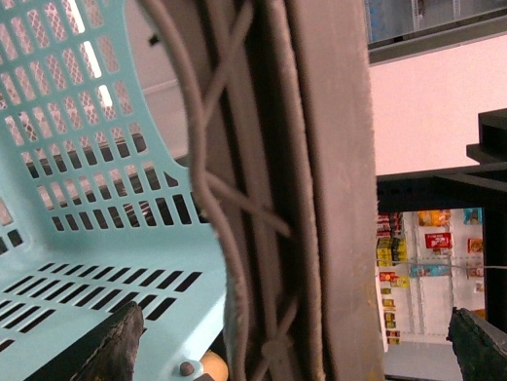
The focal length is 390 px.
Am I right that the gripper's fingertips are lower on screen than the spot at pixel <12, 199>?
Yes.
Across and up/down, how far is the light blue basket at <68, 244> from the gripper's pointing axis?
171 millimeters left, 99 millimeters down.
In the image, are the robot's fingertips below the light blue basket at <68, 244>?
Yes.
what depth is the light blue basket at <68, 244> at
327 millimeters.
